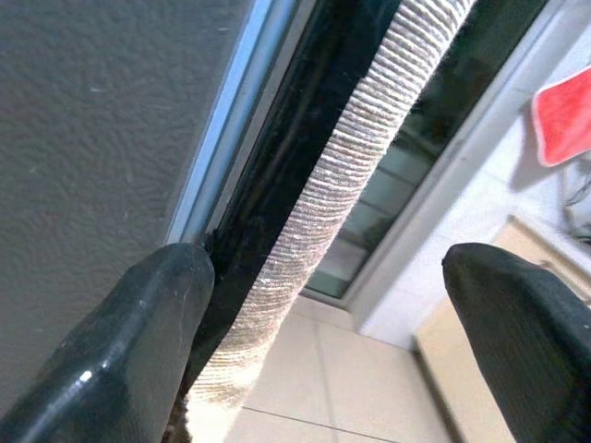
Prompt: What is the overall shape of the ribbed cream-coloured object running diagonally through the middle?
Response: Long and narrow, like a strip or tube

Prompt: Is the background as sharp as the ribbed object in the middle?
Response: No, the background looks softer and blurrier than the ribbed object.

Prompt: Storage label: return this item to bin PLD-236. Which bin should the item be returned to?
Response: PLD-236

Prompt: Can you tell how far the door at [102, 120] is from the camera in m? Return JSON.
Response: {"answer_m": 0.088}

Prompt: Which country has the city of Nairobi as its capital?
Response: Kenya

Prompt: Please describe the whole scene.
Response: Two dark, shiny gripper fingers reach in from the lower corners of a tilted indoor view. A ribbed cream-coloured strip runs diagonally past a dark grey textured panel with a bluish edge. Behind it are a pale tiled floor, a glass panel in a light frame, a white wall and something red hanging at the upper right.

